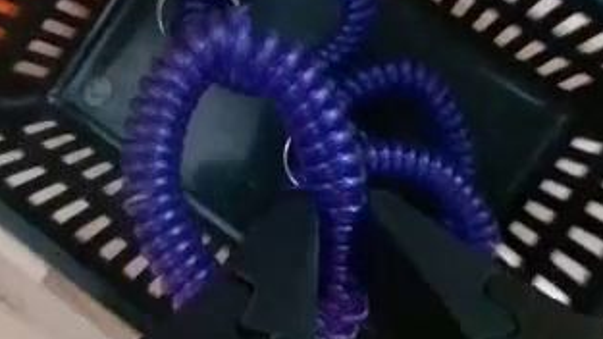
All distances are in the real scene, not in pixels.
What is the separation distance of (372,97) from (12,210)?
9.2cm

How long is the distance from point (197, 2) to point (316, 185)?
0.303 feet

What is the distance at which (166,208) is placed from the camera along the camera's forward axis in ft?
0.34

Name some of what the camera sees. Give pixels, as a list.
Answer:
- purple spring keychain [235, 106]

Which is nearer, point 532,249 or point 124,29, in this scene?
point 532,249

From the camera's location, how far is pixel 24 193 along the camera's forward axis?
147 mm

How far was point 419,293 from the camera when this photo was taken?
77mm

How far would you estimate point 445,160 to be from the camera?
164mm

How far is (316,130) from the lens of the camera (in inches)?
4.03

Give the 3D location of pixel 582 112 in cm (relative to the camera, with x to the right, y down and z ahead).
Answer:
(7.2, -1.5, 16.4)

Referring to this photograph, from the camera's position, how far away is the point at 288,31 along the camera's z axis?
17.5cm

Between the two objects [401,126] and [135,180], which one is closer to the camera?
[135,180]

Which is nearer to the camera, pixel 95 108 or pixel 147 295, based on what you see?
pixel 147 295

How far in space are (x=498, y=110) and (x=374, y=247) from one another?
93 mm

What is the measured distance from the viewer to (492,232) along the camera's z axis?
0.529 ft

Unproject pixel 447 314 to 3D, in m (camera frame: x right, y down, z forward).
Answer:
(0.015, 0.015, 0.068)

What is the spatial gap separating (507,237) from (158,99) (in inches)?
4.11

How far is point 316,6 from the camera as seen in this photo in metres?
0.17
